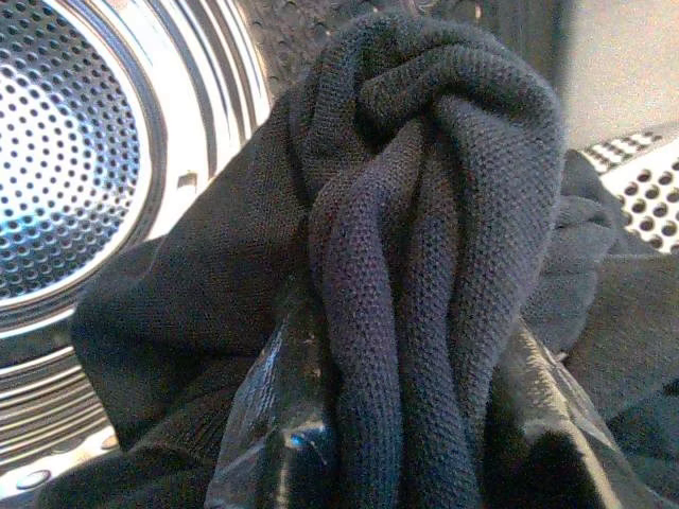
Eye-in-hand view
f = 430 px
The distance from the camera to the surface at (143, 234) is 508 millimetres.
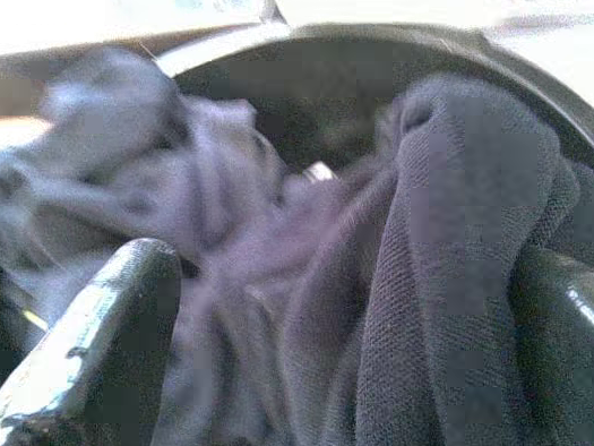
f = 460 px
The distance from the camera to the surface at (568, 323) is 75 millimetres.
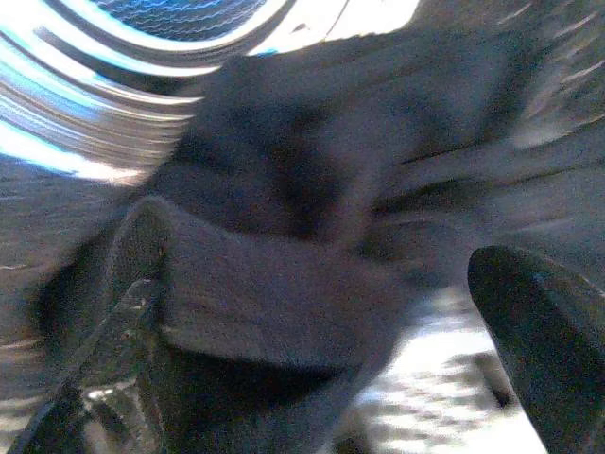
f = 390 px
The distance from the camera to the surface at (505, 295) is 84 millimetres.
